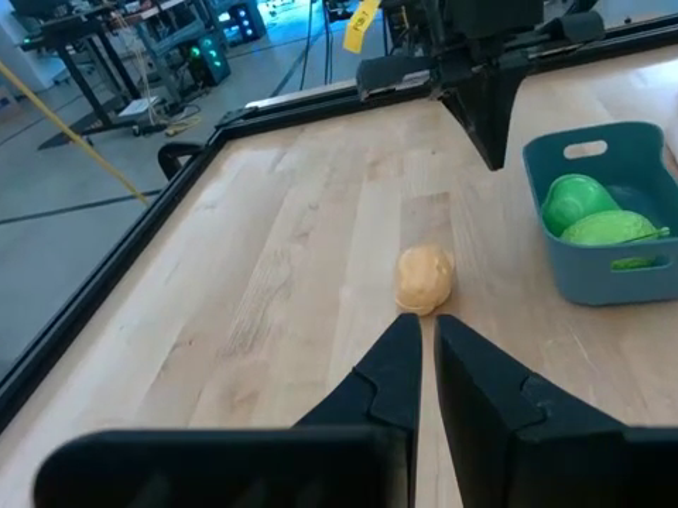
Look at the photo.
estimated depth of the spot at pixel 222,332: 38.5cm
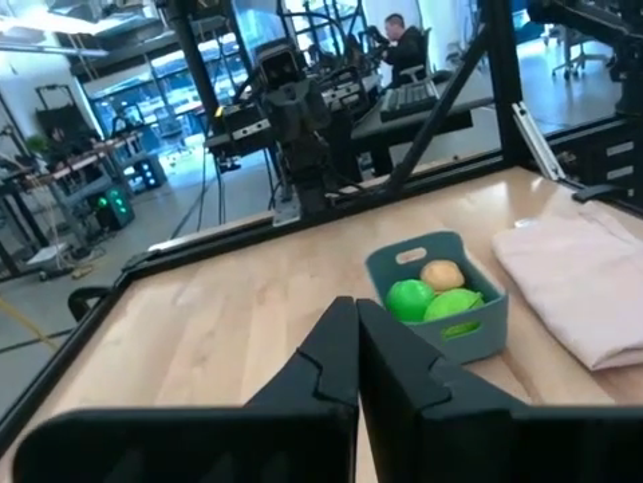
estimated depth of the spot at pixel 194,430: 3.5cm
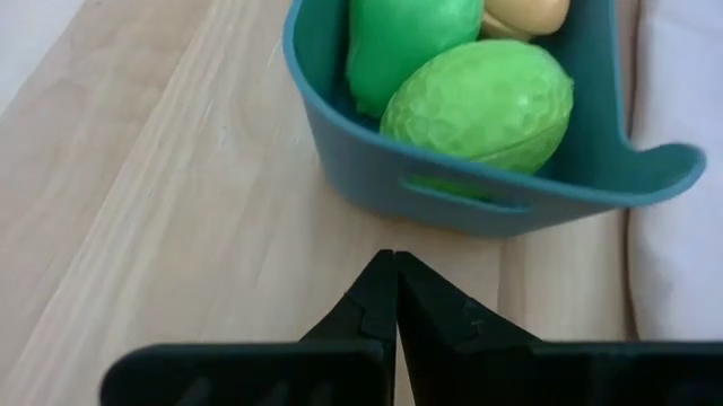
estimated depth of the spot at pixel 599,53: 12.0cm
